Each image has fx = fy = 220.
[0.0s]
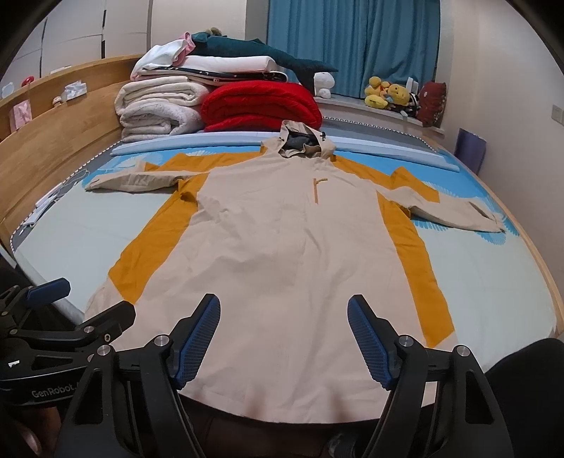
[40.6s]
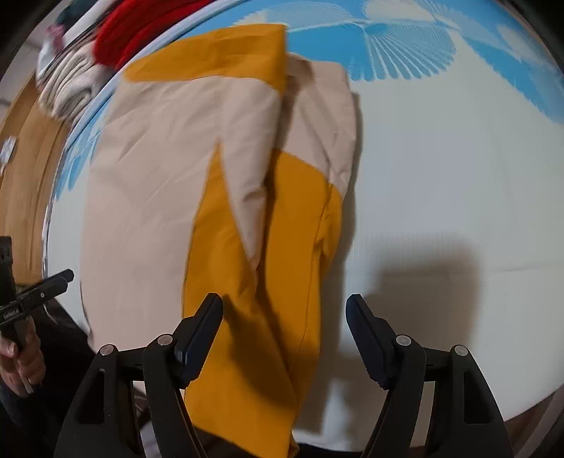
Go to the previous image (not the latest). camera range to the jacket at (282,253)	0.35 m.
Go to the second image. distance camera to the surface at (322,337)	0.13 m.
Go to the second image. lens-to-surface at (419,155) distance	0.12 m.
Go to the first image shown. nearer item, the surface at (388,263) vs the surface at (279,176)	The surface at (388,263).
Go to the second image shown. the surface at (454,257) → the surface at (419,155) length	0.07 m.
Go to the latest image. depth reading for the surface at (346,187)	0.13 m.
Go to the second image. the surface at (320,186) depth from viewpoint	0.13 m.
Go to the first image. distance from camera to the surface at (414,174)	0.72 m.
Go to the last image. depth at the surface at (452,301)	0.10 m.
